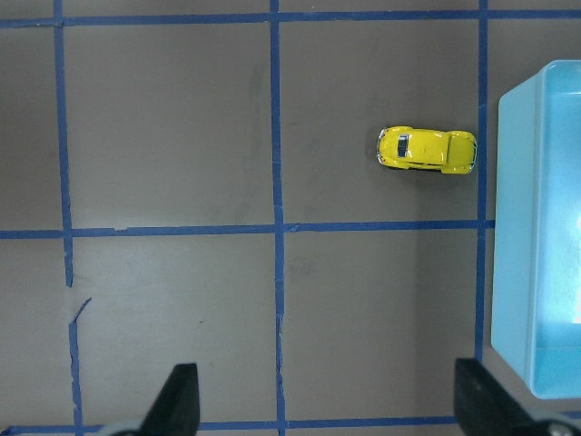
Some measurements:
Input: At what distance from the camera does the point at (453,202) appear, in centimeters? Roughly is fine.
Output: 49 cm
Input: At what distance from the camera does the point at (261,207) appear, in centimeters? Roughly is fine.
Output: 49 cm
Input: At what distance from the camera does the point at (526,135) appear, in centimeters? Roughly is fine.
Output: 41 cm
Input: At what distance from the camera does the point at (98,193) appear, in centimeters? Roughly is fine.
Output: 48 cm
